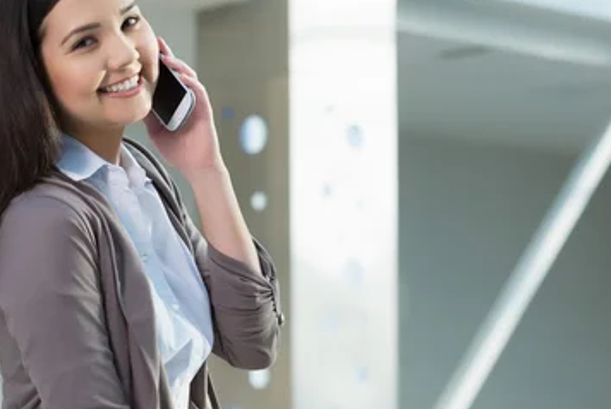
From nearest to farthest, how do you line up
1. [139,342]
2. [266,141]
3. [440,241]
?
[139,342], [266,141], [440,241]

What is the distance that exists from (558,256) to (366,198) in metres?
7.68

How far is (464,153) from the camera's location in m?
15.5

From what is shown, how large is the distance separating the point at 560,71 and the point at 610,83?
2.07 ft

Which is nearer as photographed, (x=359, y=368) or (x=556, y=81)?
(x=359, y=368)

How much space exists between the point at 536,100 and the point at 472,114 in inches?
35.4

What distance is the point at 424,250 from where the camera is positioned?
15.1 meters

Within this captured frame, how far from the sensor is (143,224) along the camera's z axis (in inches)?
83.5

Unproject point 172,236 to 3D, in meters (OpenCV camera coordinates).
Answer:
(-0.17, 0.04, 2.16)

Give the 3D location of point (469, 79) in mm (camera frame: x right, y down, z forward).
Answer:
(1151, -874, 12147)

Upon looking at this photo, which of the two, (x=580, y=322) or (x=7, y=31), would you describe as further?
(x=580, y=322)

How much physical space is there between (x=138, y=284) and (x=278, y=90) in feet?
22.6

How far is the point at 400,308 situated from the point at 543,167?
7.28 feet

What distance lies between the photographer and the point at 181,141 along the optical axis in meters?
2.31

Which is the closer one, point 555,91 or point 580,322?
point 555,91

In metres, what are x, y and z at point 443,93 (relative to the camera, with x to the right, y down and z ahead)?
(1.03, -0.83, 12.91)

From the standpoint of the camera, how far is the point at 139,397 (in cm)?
197

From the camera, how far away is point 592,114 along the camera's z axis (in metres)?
13.6

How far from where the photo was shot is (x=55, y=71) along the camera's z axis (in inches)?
81.0

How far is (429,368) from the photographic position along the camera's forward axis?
15.1 metres

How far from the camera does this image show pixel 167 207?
221cm

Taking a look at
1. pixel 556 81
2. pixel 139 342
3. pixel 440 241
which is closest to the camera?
pixel 139 342

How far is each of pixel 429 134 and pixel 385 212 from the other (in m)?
6.01
